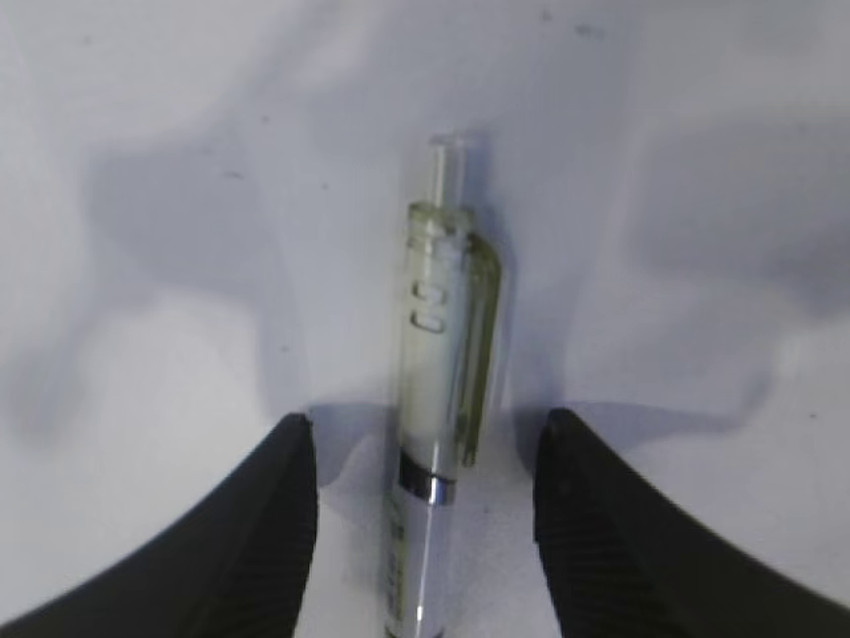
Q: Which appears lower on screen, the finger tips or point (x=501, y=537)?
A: point (x=501, y=537)
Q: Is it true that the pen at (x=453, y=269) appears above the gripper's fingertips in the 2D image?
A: yes
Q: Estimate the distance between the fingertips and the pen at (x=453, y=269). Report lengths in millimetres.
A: 35 millimetres
